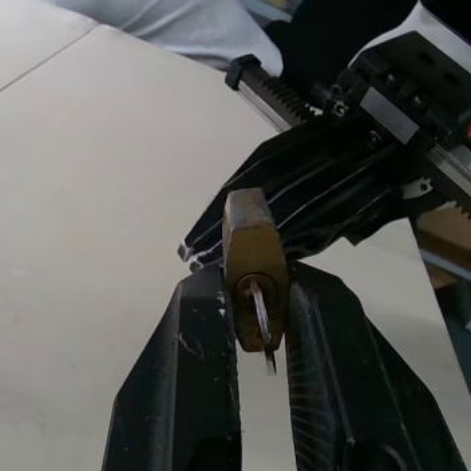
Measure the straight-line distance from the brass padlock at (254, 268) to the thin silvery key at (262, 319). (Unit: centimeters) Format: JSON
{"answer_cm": 1}
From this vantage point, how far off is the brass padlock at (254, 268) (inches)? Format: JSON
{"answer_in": 4}
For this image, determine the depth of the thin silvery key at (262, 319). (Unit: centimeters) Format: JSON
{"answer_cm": 9}
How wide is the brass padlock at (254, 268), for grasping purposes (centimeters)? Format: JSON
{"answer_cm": 1}
